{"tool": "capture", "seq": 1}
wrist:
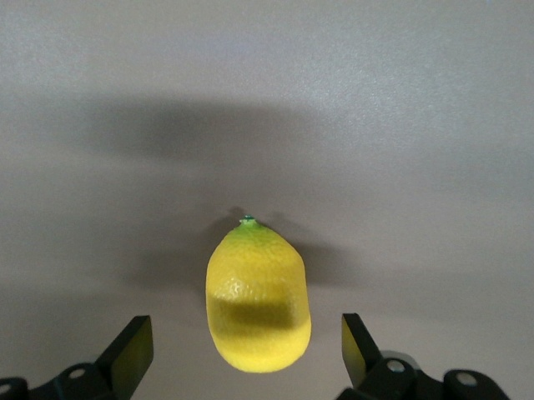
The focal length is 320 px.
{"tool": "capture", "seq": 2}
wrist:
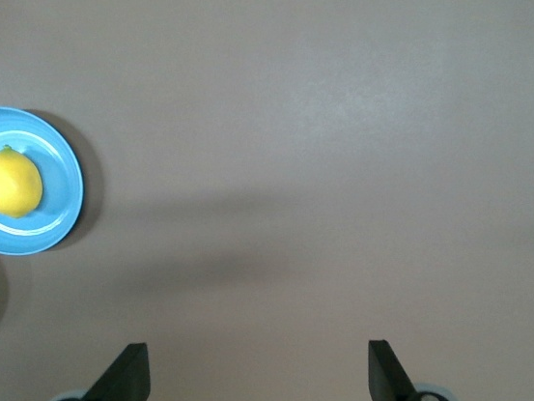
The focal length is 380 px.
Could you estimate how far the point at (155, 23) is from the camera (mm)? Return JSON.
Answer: {"estimate_mm": 494}
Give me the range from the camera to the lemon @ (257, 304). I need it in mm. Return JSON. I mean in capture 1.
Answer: {"estimate_mm": 160}
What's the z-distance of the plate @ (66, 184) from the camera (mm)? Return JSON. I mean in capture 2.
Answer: {"estimate_mm": 523}
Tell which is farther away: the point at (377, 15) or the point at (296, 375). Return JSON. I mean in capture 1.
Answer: {"estimate": "point at (296, 375)"}
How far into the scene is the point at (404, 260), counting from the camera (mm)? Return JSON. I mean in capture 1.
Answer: {"estimate_mm": 210}
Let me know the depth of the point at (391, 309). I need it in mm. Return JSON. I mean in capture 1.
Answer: {"estimate_mm": 221}
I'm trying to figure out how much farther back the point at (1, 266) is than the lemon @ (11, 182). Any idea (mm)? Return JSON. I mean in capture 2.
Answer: {"estimate_mm": 81}
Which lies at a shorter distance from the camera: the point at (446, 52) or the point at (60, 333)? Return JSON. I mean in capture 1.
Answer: {"estimate": "point at (446, 52)"}
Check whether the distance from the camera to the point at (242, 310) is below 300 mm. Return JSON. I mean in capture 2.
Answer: {"estimate": false}
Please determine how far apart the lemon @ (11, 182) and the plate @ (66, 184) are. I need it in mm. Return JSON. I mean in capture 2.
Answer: {"estimate_mm": 64}
